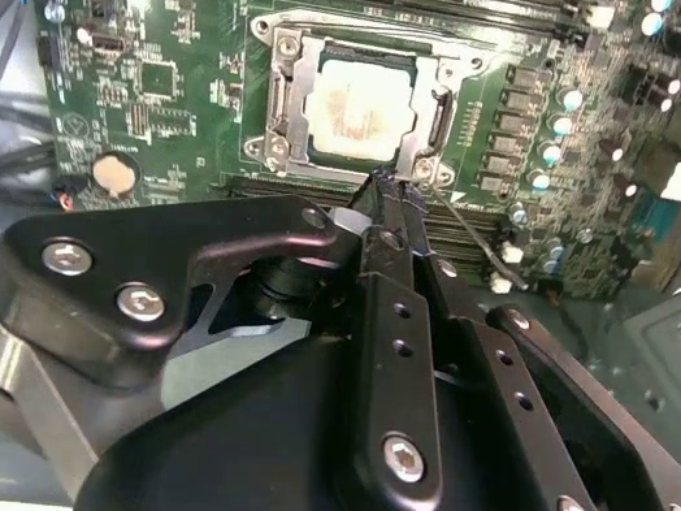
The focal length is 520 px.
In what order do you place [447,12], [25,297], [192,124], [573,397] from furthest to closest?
[192,124] → [447,12] → [573,397] → [25,297]

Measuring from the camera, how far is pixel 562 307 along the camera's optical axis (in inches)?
10.99

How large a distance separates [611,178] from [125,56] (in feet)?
0.77

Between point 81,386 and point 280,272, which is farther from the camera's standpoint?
point 280,272

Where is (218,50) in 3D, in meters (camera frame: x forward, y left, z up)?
(0.221, 0.053, 0.089)

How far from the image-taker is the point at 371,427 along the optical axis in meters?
0.07

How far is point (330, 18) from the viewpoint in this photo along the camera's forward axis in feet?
0.69

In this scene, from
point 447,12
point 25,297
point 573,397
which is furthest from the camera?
point 447,12

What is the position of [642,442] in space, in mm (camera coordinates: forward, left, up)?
(91, -54, -33)

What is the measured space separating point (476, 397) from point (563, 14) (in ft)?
0.60

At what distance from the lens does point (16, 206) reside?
28.4 centimetres

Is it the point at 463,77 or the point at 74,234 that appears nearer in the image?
the point at 74,234

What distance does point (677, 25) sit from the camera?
0.682 ft

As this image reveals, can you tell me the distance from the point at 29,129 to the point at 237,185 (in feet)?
0.36

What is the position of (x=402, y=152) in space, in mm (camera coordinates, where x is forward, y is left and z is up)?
(237, -29, 48)

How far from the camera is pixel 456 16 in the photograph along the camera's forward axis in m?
0.21

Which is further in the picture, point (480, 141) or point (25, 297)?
point (480, 141)

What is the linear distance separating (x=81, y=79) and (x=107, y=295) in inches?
7.92

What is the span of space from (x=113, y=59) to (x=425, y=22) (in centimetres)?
13.7

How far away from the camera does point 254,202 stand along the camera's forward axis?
0.10m

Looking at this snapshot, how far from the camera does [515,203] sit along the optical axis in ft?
0.85

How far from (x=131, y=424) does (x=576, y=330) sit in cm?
24.6

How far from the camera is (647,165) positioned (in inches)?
9.28
